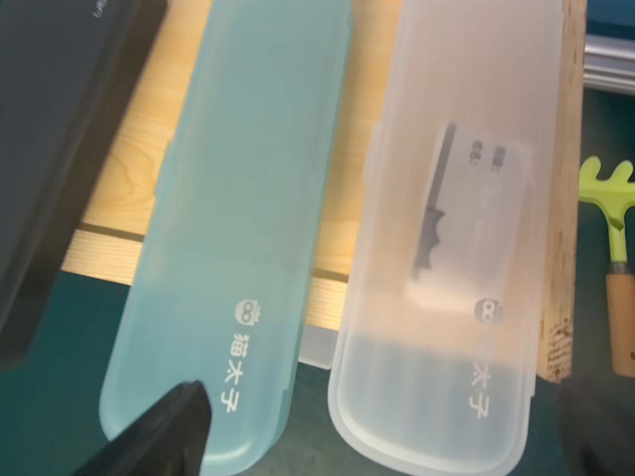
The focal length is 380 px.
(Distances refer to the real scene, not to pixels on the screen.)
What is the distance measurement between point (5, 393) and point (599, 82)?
64.3 centimetres

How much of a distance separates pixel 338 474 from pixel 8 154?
13.09 inches

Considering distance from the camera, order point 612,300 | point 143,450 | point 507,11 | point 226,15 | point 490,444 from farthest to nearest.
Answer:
1. point 612,300
2. point 226,15
3. point 507,11
4. point 490,444
5. point 143,450

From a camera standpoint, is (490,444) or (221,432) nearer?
(490,444)

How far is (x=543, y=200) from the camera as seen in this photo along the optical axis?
0.14 m

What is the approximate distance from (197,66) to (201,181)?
0.06 m

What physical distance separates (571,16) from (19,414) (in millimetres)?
573

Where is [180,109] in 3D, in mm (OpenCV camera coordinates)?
(-65, -60, 191)

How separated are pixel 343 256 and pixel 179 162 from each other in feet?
0.28

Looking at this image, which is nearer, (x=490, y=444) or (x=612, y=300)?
(x=490, y=444)

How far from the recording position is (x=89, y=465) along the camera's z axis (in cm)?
7.5

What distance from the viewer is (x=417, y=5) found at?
172 millimetres

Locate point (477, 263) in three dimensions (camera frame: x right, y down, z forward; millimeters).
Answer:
(66, 9, 148)

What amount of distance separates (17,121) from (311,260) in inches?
6.20

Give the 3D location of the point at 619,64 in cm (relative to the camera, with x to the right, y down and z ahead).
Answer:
(24.8, -13.2, 26.4)

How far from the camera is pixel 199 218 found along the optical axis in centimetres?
18.1

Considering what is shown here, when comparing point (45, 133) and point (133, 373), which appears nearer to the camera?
point (133, 373)

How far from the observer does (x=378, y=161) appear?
16.5 centimetres

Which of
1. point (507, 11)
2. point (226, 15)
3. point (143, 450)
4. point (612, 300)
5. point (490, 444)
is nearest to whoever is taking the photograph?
point (143, 450)

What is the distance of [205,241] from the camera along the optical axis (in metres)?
0.18

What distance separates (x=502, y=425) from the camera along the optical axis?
0.436 ft

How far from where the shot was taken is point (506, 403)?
134mm

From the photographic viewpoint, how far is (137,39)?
20.8cm
